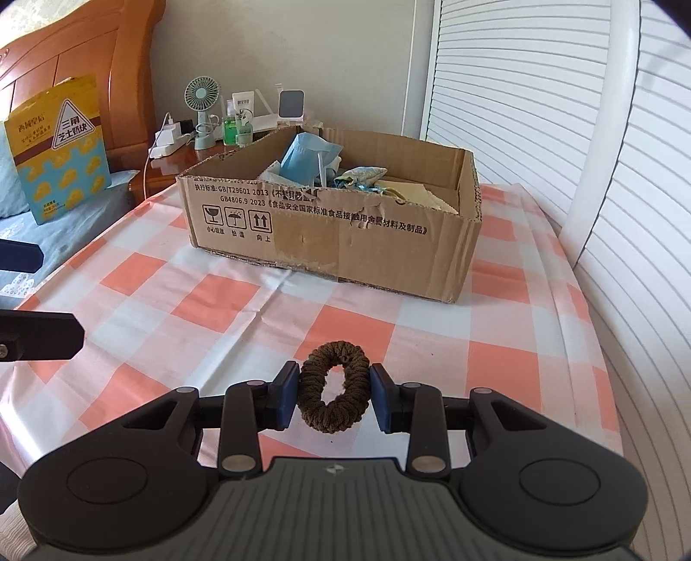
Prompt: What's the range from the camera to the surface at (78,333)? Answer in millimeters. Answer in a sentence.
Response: The range from the camera to the surface at (78,333) is 95 millimeters.

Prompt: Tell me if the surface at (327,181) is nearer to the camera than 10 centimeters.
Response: No.

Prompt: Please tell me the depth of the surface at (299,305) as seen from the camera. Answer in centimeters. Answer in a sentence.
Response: In this image, the depth of the surface at (299,305) is roughly 24.3 centimeters.

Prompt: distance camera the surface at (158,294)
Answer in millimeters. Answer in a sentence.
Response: From where the picture was taken, the surface at (158,294) is about 249 millimeters away.

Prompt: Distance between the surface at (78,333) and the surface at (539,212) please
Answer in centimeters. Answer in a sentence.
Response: The surface at (78,333) and the surface at (539,212) are 53.3 centimeters apart.

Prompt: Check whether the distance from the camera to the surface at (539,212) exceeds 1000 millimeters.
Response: No.

